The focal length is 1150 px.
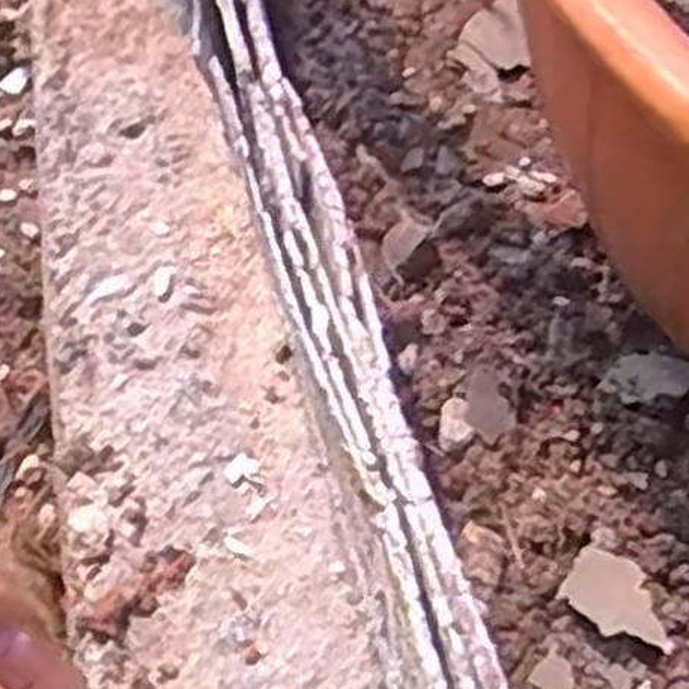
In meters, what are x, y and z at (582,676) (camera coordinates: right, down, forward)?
(0.072, 0.100, 0.350)

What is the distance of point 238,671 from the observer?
0.459 metres

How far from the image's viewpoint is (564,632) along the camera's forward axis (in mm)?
358

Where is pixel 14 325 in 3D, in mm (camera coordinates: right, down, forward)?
(-208, -12, 718)

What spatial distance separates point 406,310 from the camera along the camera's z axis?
0.434 meters

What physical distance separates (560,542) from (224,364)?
22.6cm

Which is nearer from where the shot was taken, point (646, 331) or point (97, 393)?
point (646, 331)

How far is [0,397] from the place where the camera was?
68.9 cm

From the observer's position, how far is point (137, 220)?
0.616m

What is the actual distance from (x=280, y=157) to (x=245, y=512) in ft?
0.555

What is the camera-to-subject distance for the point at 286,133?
423 millimetres

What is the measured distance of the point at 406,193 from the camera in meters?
0.491

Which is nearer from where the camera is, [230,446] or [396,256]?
[396,256]

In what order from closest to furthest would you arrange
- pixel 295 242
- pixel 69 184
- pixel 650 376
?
pixel 295 242 → pixel 650 376 → pixel 69 184

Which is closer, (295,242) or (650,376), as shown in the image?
(295,242)

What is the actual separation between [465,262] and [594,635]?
15.9cm

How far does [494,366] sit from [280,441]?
14.3 centimetres

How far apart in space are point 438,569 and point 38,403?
42.8 cm

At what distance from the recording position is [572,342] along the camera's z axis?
44.2 centimetres

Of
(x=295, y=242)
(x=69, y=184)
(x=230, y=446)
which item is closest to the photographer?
(x=295, y=242)

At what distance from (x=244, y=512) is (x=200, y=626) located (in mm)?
57

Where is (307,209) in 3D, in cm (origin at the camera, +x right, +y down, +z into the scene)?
(-1.3, -4.7, 40.5)

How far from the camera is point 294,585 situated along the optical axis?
0.482m
